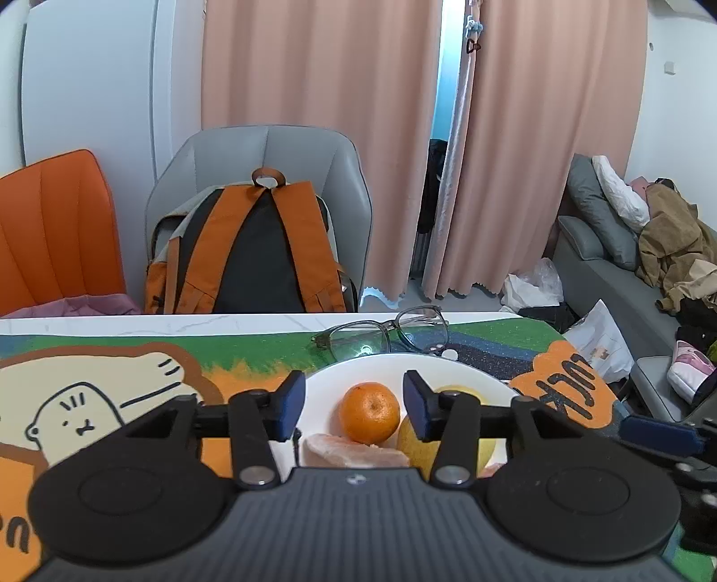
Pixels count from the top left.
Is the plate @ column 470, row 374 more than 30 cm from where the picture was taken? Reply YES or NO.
NO.

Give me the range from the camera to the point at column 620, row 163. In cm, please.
It's roughly 155.9 cm from the lens.

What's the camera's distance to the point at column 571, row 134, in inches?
Depth: 53.6 in.

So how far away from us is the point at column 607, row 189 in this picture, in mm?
About 1420 mm from the camera.

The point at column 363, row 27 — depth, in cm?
The depth is 96.4 cm.

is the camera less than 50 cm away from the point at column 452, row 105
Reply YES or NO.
NO.

